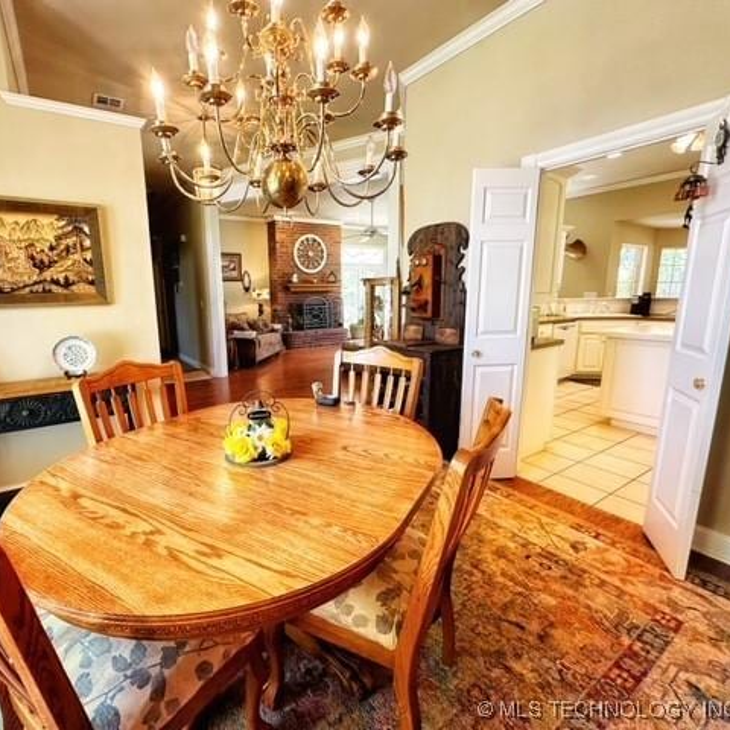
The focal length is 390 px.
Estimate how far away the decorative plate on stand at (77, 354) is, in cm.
251.0
